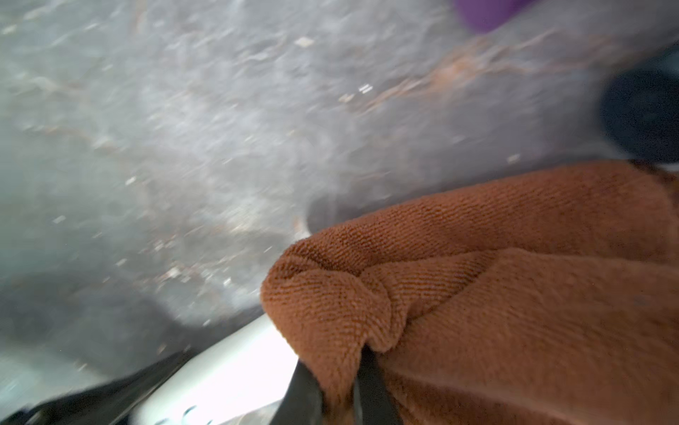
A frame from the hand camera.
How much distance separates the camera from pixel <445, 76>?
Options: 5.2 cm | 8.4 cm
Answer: 8.4 cm
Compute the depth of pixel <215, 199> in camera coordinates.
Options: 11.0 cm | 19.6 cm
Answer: 11.0 cm
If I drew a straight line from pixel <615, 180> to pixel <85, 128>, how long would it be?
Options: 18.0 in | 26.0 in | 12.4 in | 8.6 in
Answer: 8.6 in
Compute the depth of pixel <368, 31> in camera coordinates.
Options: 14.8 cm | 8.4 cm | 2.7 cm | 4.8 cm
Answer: 8.4 cm
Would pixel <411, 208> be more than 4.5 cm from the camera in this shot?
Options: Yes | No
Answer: Yes
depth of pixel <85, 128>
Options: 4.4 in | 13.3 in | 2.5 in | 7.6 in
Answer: 4.4 in
